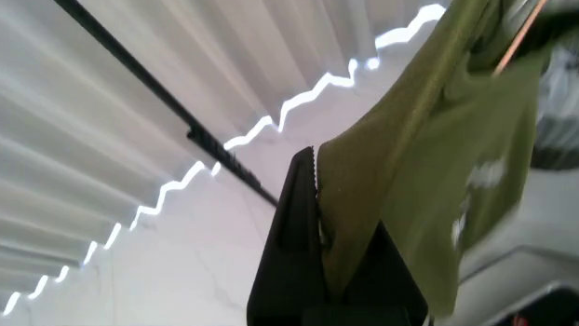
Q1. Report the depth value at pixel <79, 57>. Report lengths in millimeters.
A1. The depth is 1002 millimeters.

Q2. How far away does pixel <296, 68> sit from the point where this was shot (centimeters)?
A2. Approximately 139.8 centimeters.

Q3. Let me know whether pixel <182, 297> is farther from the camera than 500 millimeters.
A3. yes

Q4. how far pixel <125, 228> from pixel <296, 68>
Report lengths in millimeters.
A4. Close to 1221 millimeters.

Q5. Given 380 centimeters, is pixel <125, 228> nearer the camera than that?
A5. yes

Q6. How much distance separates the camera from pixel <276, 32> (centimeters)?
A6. Estimated at 123.0 centimeters.

